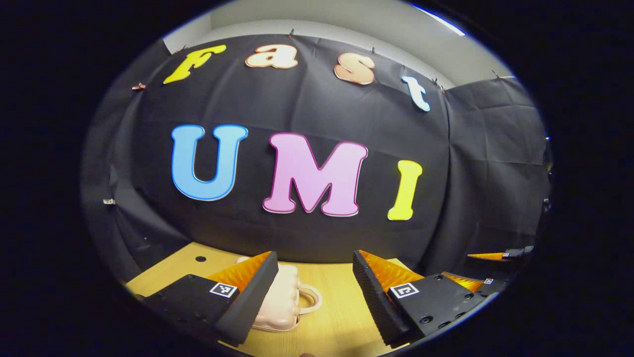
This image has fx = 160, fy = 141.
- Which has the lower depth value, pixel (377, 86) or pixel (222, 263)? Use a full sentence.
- Out of pixel (377, 86) and pixel (222, 263), closest to the camera is pixel (222, 263).
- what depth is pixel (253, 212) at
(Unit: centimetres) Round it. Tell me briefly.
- The range from the camera to pixel (253, 212) is 54 centimeters.
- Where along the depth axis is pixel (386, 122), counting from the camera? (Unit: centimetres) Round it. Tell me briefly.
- The camera sees pixel (386, 122) at a depth of 60 centimeters.
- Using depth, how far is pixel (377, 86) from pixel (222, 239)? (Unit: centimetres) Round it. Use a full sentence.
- Measured point to point, pixel (377, 86) and pixel (222, 239) are 105 centimeters apart.
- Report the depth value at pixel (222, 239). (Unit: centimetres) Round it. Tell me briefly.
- Pixel (222, 239) sits 55 centimeters from the camera.
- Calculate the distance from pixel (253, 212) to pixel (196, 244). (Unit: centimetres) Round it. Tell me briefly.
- The distance from pixel (253, 212) to pixel (196, 244) is 41 centimeters.
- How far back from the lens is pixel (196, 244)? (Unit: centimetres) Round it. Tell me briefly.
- The camera sees pixel (196, 244) at a depth of 54 centimeters.
